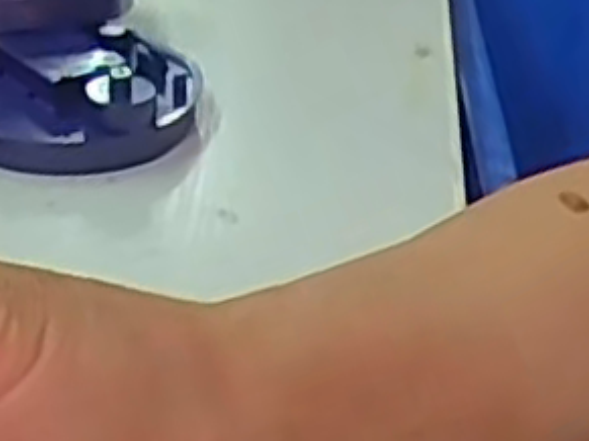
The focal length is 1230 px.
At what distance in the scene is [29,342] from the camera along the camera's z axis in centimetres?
20.3

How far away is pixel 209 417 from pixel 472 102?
381mm

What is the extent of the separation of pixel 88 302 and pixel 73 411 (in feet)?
0.07

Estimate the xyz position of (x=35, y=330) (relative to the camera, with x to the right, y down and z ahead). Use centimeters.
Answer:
(-4.4, 1.9, 20.5)

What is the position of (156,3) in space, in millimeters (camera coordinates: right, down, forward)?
(-67, -106, 594)

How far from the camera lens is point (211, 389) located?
232mm

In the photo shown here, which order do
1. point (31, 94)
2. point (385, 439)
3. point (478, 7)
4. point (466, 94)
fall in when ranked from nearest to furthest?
point (385, 439), point (31, 94), point (466, 94), point (478, 7)

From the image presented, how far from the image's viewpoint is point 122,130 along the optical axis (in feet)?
1.50

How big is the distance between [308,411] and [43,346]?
0.07m

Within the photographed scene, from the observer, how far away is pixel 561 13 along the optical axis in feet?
2.90

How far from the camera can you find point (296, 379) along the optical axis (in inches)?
9.78

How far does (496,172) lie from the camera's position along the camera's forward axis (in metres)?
0.56

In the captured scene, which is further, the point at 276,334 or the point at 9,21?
the point at 9,21

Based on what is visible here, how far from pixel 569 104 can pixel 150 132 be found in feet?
1.70

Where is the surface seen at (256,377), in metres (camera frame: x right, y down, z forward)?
(-0.008, 0.031, 0.242)

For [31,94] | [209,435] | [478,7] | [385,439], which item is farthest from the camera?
[478,7]

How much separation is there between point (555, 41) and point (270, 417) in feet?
2.28

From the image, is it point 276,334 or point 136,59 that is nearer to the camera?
point 276,334

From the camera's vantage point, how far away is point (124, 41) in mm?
504

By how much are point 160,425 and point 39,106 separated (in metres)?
0.27

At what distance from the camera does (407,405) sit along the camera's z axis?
0.28 meters

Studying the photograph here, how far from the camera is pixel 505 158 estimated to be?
0.57 m

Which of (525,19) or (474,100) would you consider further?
(525,19)
